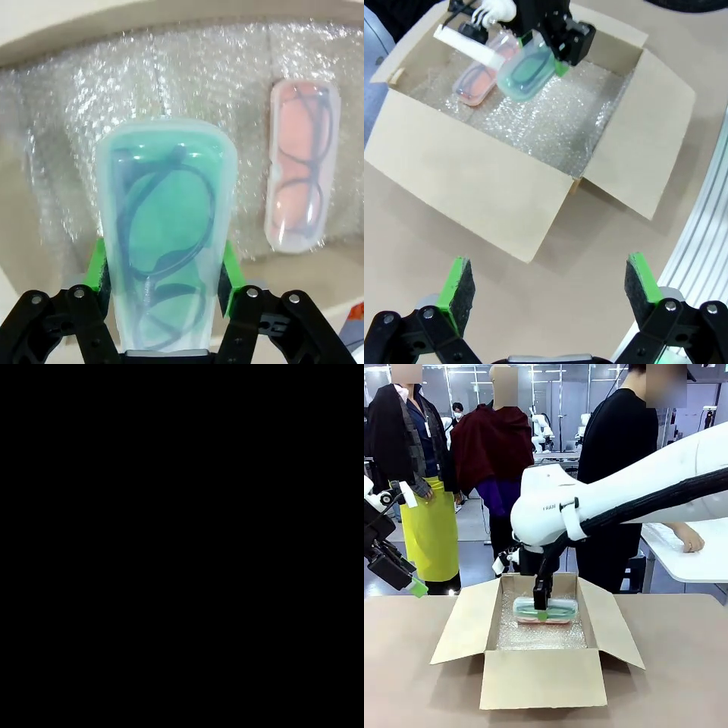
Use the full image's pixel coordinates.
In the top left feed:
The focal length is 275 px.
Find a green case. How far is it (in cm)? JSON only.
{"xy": [165, 250], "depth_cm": 12.6}
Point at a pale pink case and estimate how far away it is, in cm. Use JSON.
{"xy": [301, 163], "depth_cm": 22.2}
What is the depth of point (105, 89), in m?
0.215
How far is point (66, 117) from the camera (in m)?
0.224
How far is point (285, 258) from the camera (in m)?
0.281
